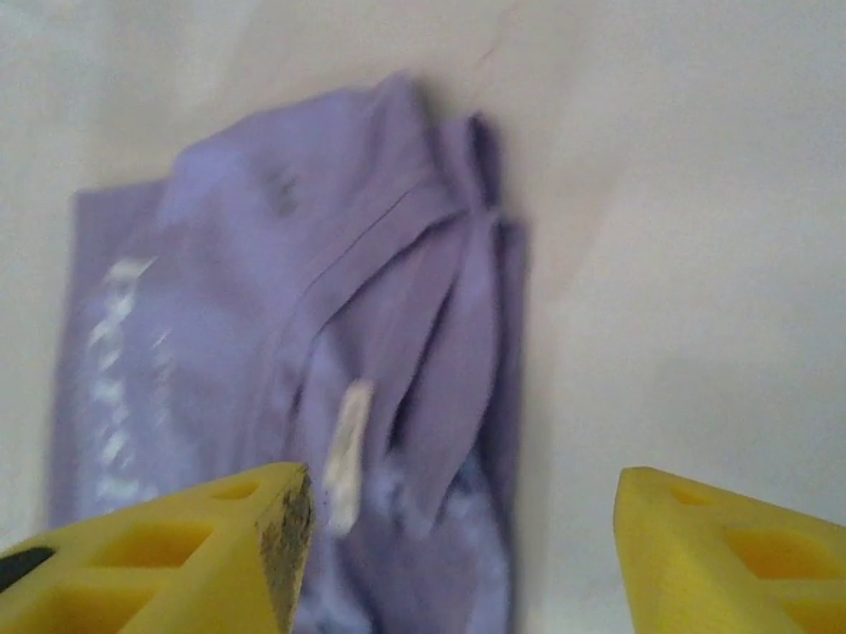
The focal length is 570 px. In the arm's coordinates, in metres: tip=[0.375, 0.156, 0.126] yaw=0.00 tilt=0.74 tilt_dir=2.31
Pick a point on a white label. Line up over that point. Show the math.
White label: pixel (346, 455)
Going straight down, the gripper lands at: (640, 406)
Error right in the picture ≈ -0.103 m
Error up in the picture ≈ -0.022 m
Picture right, in the arm's axes = (cos(yaw), sin(yaw)) = (cos(0.00), sin(0.00)) = (1.000, 0.000)
Picture up, in the arm's axes = (-sin(yaw), cos(yaw)) = (0.000, 1.000)
Move = error right · picture right + error up · picture up = -0.103 · (1.000, 0.000) + (-0.022) · (0.000, 1.000) = (-0.103, -0.022) m
Target = tip + move = (0.375, 0.156) + (-0.103, -0.022) = (0.272, 0.134) m
Length of the move = √((-0.103)² + (-0.022)²) = 0.105 m
Lined up to begin with (within 0.02 m)? 0.105 ≥ 0.02, so no
